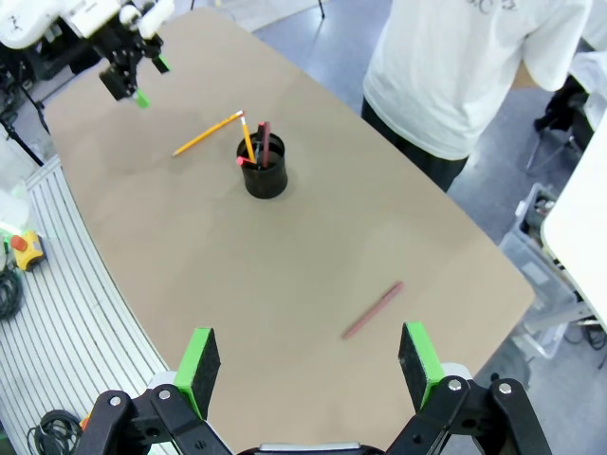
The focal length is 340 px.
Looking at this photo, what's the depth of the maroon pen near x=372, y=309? ~0.563 m.
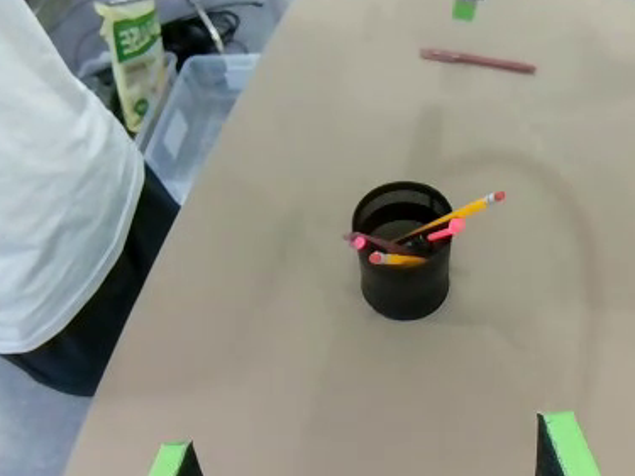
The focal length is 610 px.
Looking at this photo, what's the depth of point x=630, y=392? ~0.480 m.
